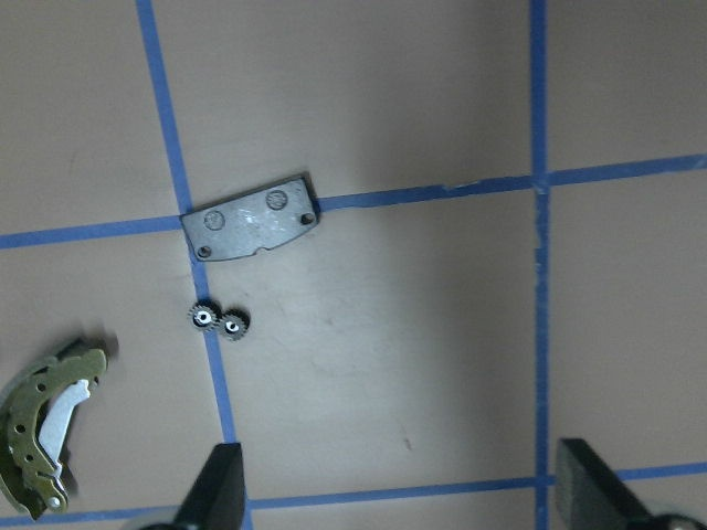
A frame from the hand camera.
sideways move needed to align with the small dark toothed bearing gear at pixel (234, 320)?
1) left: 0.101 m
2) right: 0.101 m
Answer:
1
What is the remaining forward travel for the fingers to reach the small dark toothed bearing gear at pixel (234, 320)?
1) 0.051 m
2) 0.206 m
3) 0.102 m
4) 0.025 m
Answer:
2
